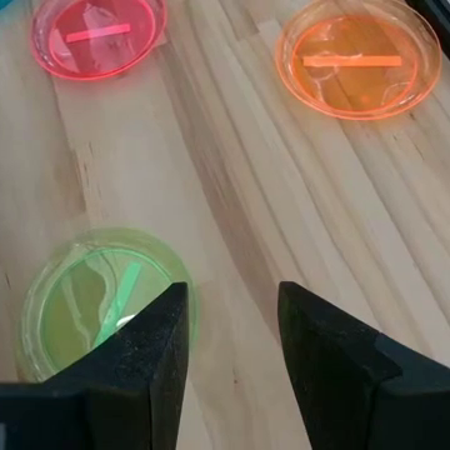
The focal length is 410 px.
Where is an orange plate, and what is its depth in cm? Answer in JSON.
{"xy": [359, 50], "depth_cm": 41.9}
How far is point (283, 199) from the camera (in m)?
0.371
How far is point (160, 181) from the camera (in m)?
0.390
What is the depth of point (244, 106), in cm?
41.0
